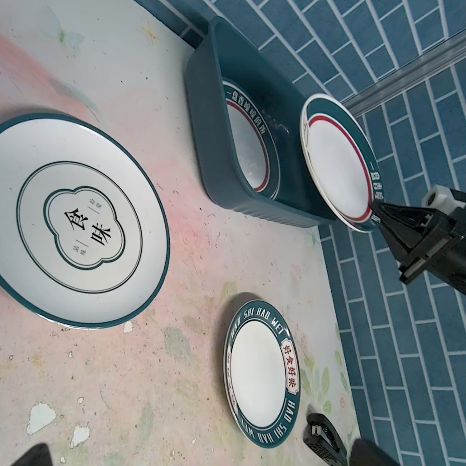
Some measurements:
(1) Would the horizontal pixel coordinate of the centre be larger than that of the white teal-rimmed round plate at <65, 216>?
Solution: yes
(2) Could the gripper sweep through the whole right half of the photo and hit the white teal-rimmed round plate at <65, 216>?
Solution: no
